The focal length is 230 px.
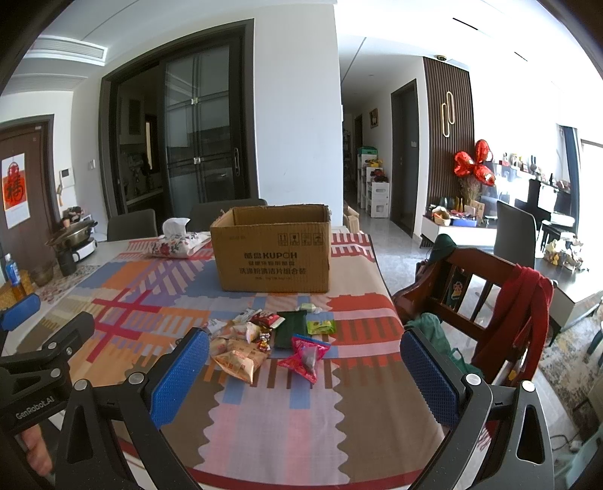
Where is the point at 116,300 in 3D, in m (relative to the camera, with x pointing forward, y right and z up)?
(0.438, -0.477, -0.105)

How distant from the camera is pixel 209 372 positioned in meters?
0.287

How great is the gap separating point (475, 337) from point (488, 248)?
96.86 inches

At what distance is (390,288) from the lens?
1.779 m

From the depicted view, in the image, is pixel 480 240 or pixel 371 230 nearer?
pixel 480 240

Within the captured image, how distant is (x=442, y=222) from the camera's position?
2.006m

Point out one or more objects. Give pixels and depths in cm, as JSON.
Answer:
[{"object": "wooden chair", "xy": [468, 322], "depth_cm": 47.9}, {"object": "small lime sachet", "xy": [320, 326], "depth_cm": 36.3}, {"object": "pink pyramid-shaped pouch", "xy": [305, 356], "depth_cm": 28.3}, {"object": "open cardboard box", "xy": [271, 253], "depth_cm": 43.5}, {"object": "flat dark green packet", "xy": [288, 328], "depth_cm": 36.4}]

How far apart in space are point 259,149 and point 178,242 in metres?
1.073

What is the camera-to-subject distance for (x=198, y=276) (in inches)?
21.74

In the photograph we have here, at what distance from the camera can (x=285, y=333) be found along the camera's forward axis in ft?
1.161

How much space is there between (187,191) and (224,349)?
1.738 metres

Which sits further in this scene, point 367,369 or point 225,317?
point 225,317

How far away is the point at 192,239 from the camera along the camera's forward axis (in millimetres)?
682

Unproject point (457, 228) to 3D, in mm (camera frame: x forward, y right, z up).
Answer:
(2019, 1574, 316)

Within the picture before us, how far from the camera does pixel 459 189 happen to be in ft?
7.241

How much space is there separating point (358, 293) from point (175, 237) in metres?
0.585

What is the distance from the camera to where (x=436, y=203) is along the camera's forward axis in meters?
2.317

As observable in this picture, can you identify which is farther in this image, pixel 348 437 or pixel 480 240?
pixel 480 240
